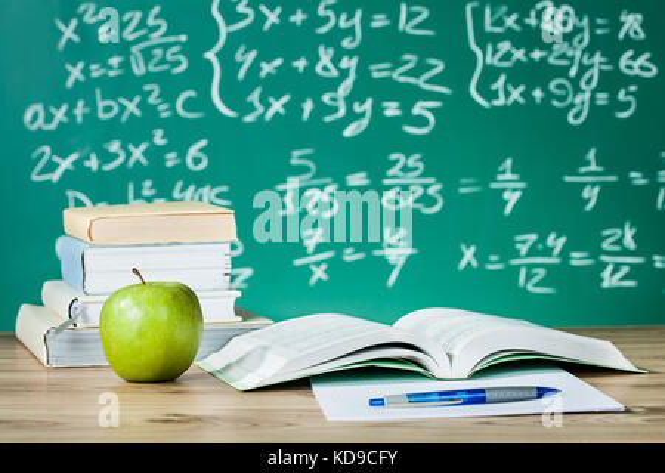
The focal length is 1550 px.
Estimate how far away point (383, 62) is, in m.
1.574
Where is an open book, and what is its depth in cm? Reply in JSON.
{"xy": [398, 345], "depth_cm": 122.8}
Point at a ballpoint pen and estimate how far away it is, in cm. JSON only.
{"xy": [463, 396], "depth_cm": 113.5}
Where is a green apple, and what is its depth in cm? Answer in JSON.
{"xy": [151, 330], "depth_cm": 119.2}
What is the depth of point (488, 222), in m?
1.596
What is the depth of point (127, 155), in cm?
156.1
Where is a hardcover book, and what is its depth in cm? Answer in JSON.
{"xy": [151, 223], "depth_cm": 132.1}
